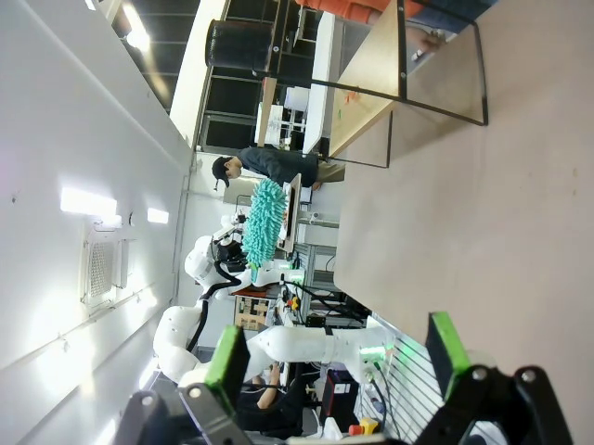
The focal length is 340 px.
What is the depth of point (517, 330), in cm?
33.8
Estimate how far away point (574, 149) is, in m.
0.269
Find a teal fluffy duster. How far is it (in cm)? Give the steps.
Location: (269, 199)
Opposite edges: (248, 219), (281, 228)
Size in the image = √((281 − 248)² + (228 − 219)²) = 34 px
Real size ≈ 9.1 cm
Depth = focal length × real size ÷ size in the image = 340 × 9.1 ÷ 34 = 91.0 cm
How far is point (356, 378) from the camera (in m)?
1.018
